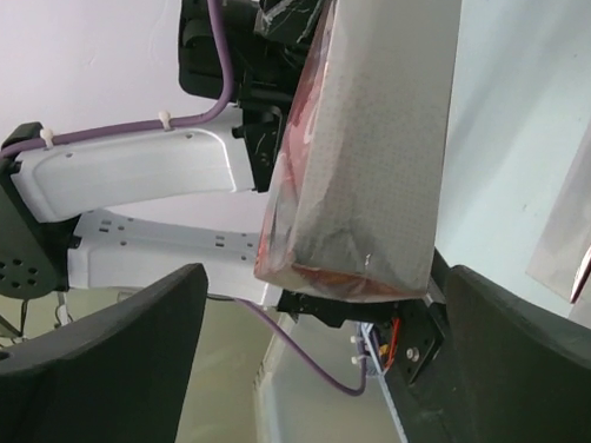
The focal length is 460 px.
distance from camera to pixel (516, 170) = 38.7 cm.
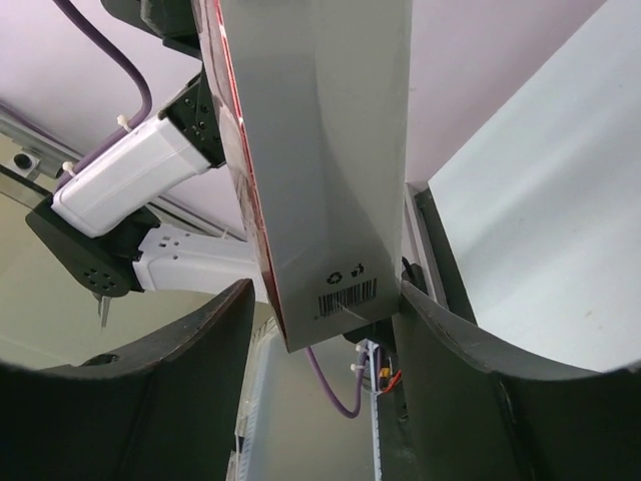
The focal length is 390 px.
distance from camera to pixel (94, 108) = 64.1 cm.
